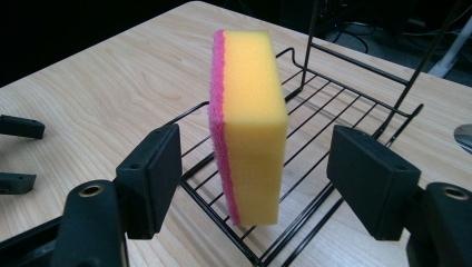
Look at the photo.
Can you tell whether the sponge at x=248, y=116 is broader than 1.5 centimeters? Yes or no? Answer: yes
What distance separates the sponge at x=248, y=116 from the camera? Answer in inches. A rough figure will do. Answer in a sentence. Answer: The sponge at x=248, y=116 has a depth from the camera of 3 inches.
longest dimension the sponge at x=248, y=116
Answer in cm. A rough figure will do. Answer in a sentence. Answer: The overall length of the sponge at x=248, y=116 works out to 12 centimeters.
